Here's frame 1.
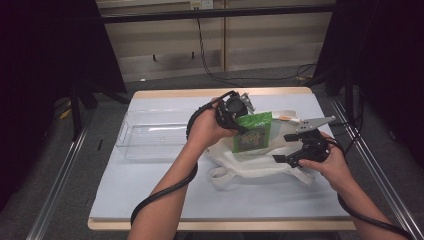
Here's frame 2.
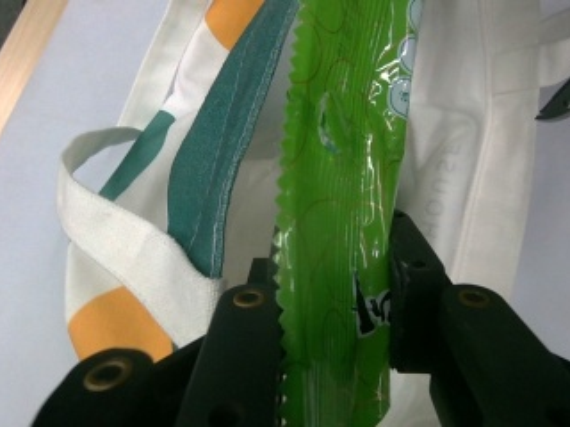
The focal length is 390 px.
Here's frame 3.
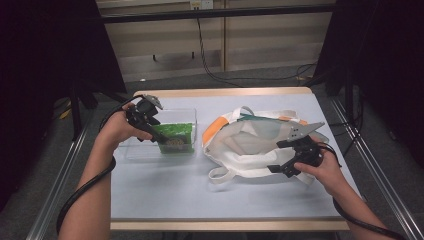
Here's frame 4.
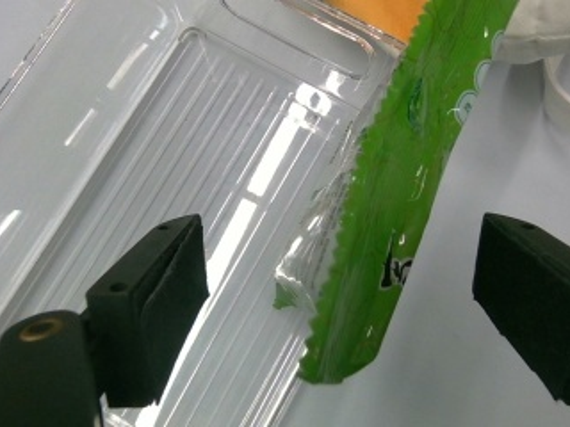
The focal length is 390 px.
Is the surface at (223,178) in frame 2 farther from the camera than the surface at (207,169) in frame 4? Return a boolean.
false
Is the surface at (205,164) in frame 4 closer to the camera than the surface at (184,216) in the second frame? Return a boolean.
false
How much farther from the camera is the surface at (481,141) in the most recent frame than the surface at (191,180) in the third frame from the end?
10.5cm
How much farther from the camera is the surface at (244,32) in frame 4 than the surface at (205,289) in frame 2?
15.2cm
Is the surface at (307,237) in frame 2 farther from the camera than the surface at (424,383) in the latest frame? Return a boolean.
false
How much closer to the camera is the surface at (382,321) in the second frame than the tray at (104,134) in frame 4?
15.1cm
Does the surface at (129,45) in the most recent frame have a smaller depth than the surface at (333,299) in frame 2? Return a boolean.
false
